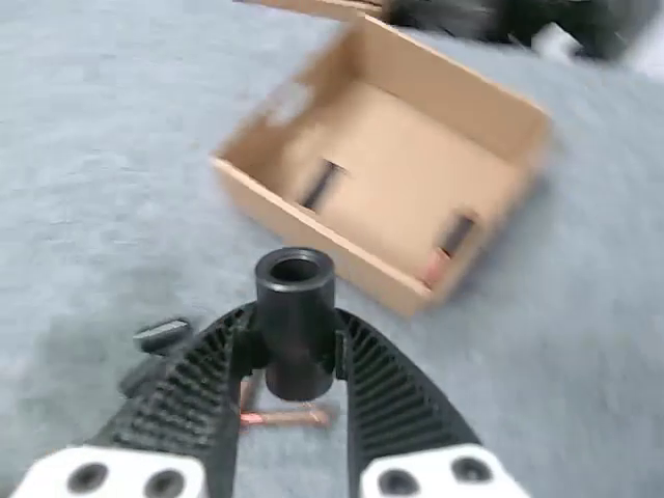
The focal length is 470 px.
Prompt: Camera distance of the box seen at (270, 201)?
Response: approx. 33.0 cm

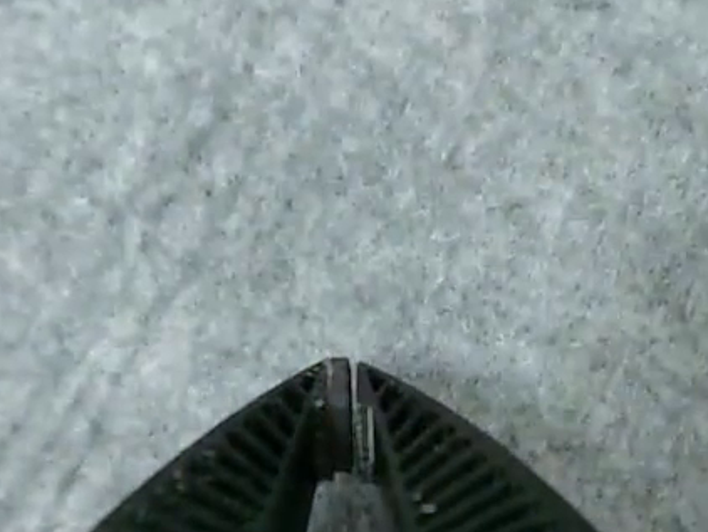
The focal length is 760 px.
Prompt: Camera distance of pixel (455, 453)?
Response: approx. 10.1 cm

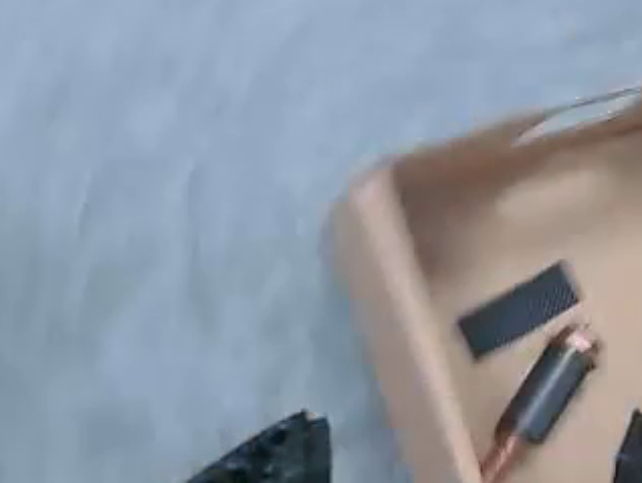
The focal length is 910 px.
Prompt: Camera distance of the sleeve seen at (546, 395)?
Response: approx. 31.5 cm

